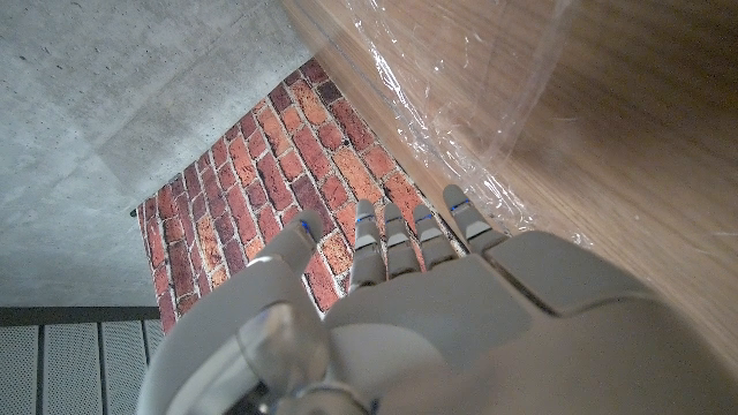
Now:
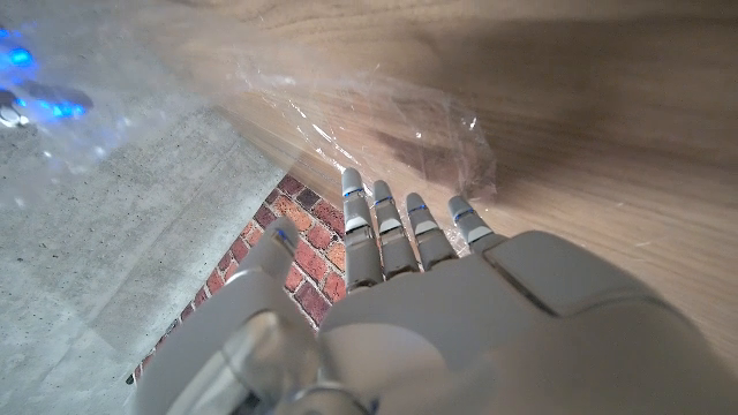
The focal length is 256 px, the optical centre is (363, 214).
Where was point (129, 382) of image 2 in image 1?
[133, 215]
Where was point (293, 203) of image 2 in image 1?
[312, 92]
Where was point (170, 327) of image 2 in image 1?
[172, 179]
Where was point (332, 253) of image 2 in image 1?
[339, 157]
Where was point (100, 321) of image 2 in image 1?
[106, 150]
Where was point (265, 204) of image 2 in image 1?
[283, 85]
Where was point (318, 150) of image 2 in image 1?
[356, 24]
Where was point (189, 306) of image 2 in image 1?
[193, 165]
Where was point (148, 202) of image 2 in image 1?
[158, 38]
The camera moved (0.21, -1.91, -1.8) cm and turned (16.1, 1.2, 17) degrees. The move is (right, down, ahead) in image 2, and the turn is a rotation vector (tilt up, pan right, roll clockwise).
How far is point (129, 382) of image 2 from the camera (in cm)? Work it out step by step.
Same point in image 1: (133, 215)
Lens distortion: small, but non-square pixels can throw off triangulation
Depth by eye ≈ 95.8 cm
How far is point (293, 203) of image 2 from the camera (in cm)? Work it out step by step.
Same point in image 1: (312, 92)
Lens distortion: small, but non-square pixels can throw off triangulation
Depth by eye ≈ 88.7 cm
